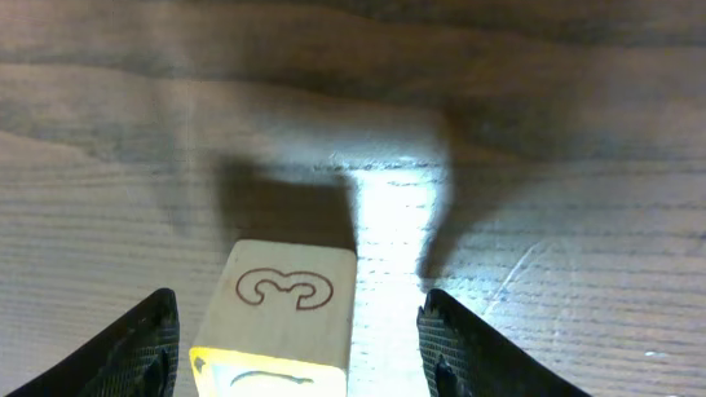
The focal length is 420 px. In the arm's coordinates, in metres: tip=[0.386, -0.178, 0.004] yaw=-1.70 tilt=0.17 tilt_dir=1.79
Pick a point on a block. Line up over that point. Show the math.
Block: at (270, 351)
Where the gripper would land: (291, 313)
Error right in the image ≈ -0.001 m
Error up in the image ≈ 0.008 m, ignoring height (the point only appears below the landing spot because of the viewpoint)
Image right, in the arm's axes = (cos(yaw), sin(yaw)) = (cos(-1.70), sin(-1.70)) = (-0.129, -0.992)
Image up, in the arm's axes = (-sin(yaw), cos(yaw)) = (0.992, -0.129)
Move = error right × image right + error up × image up = -0.001 × (-0.129, -0.992) + 0.008 × (0.992, -0.129) = (0.008, 0.000) m
Target = tip + move = (0.386, -0.178) + (0.008, 0.000) = (0.394, -0.178) m
Length of the move = √(0.008² + 0.000²) = 0.008 m
Lined up before the move (within 0.02 m)? 0.008 < 0.02, so yes
